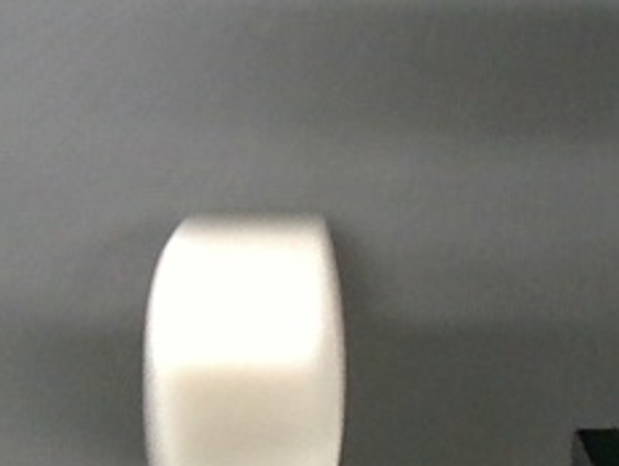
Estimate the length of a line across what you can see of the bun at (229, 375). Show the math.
Real size ≈ 3.9 cm
Edges: (144, 375), (345, 375)
Size in the image = 345 - 144 = 201 px
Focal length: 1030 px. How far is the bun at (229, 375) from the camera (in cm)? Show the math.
Depth = focal length * real size / size in the image = 1030 * 3.9 / 201 = 20.0 cm
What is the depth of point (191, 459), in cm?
19.5
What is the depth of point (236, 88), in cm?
21.3
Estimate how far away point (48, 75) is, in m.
0.214
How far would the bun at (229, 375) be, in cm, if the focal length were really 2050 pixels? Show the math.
Depth = focal length * real size / size in the image = 2050 * 3.9 / 201 = 39.8 cm
